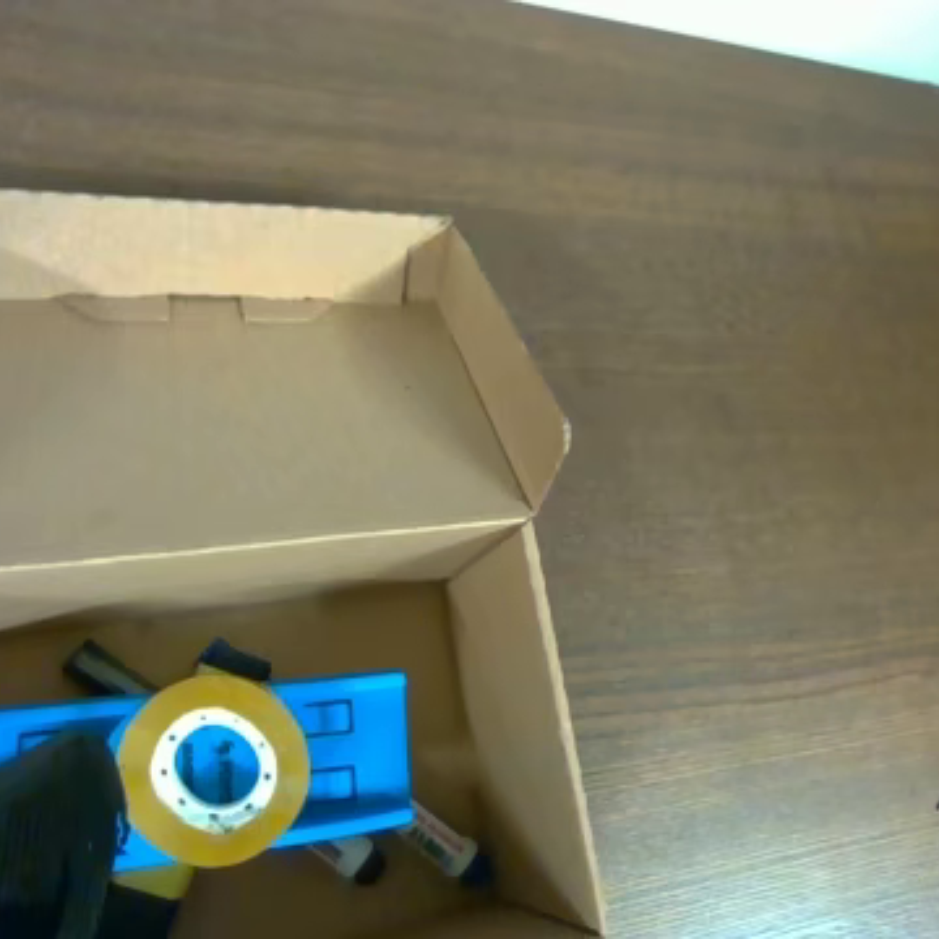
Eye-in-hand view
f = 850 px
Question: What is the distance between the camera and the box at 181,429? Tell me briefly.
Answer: Close to 28cm.

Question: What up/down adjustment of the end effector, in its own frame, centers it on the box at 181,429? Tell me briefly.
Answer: Move the gripper 4cm down.

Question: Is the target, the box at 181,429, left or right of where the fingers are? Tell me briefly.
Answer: That's left.

